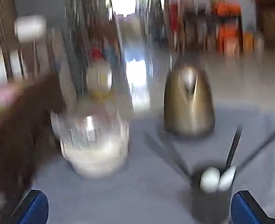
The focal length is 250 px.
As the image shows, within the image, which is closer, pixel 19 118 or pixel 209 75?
pixel 19 118

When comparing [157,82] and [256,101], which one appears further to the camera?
[157,82]

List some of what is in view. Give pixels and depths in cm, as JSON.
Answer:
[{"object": "white bowl", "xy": [97, 154], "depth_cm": 55.1}]

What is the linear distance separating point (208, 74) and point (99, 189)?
9.221 feet

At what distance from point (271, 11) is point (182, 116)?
469.7 cm

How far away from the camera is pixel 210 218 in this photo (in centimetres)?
39.7

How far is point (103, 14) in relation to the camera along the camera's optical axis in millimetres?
4349

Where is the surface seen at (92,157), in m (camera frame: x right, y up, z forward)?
(-0.103, -0.103, 0.551)

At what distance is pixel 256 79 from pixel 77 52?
2.251 metres

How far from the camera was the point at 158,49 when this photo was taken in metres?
4.839

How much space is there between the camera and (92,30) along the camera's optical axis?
14.530ft

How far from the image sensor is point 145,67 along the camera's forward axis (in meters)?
3.877

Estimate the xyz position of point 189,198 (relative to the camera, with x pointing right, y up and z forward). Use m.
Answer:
(0.109, -0.181, 0.486)

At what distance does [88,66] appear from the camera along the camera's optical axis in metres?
3.572

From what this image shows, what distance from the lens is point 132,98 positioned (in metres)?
2.747

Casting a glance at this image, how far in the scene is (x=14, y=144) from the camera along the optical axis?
1.895ft

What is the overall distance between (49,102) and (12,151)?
341 mm

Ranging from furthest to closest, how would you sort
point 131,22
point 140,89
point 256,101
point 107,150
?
point 131,22 → point 140,89 → point 256,101 → point 107,150
